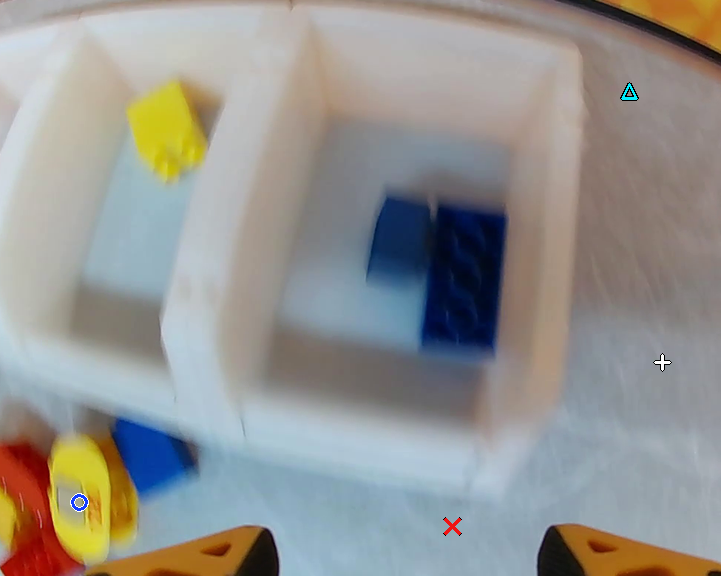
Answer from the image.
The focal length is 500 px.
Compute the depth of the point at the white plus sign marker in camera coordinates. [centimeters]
approx. 21.6 cm
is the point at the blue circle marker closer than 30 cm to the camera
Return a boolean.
true
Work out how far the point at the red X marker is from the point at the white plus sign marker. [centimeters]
approx. 13.3 cm
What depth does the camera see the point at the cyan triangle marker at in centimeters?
approx. 24.7 cm
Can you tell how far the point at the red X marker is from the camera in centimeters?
approx. 20.9 cm
